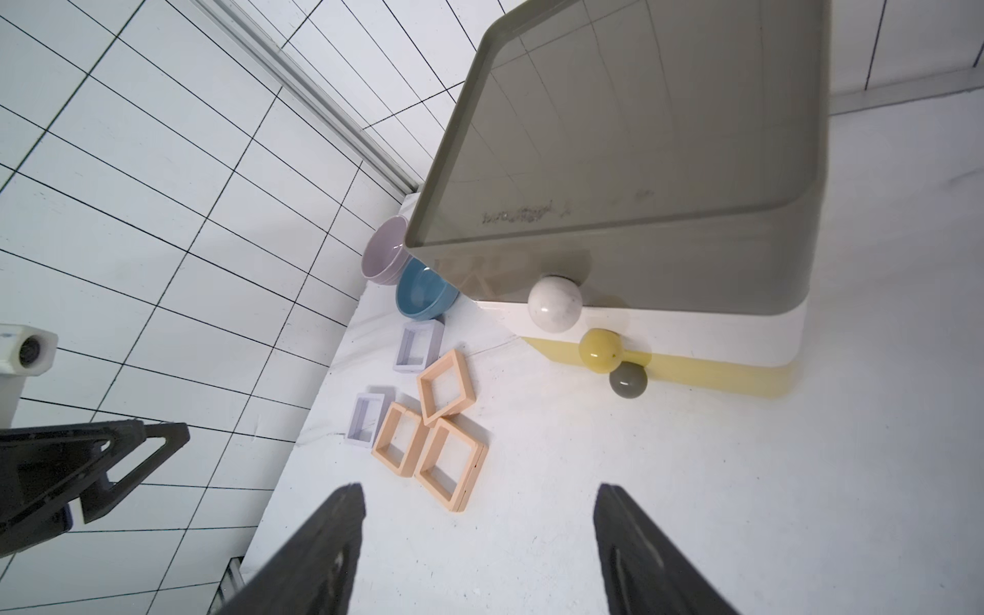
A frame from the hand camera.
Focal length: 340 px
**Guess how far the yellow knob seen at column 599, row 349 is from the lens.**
approximately 22 centimetres

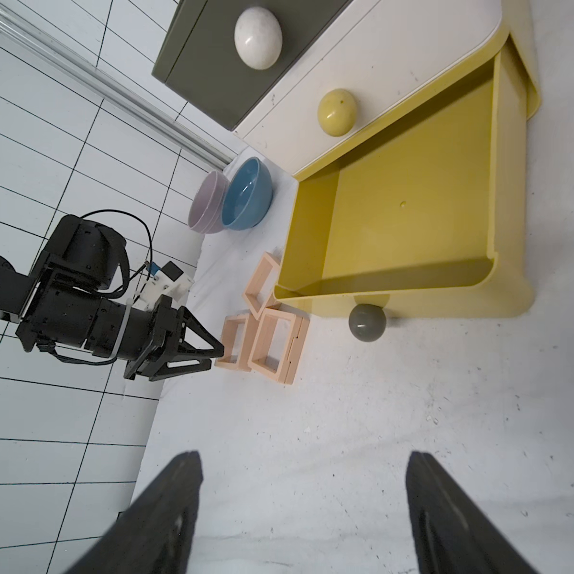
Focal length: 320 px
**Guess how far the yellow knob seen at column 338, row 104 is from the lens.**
approximately 22 centimetres

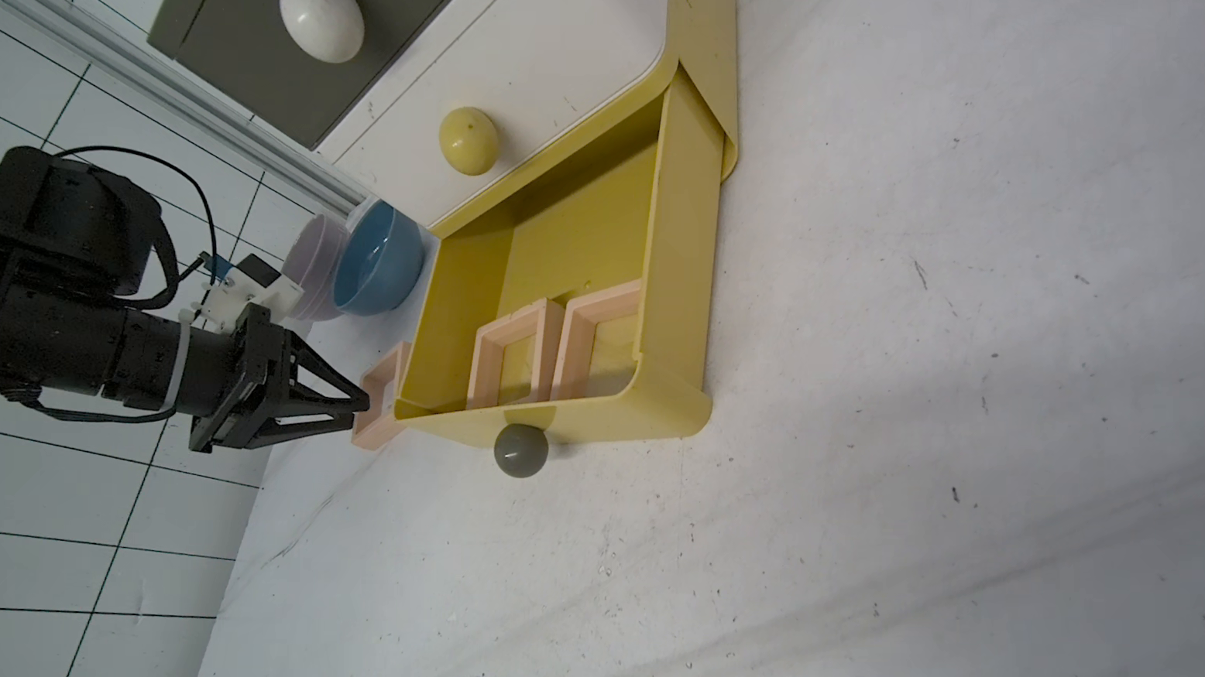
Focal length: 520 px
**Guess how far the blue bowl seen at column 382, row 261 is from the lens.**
approximately 48 centimetres

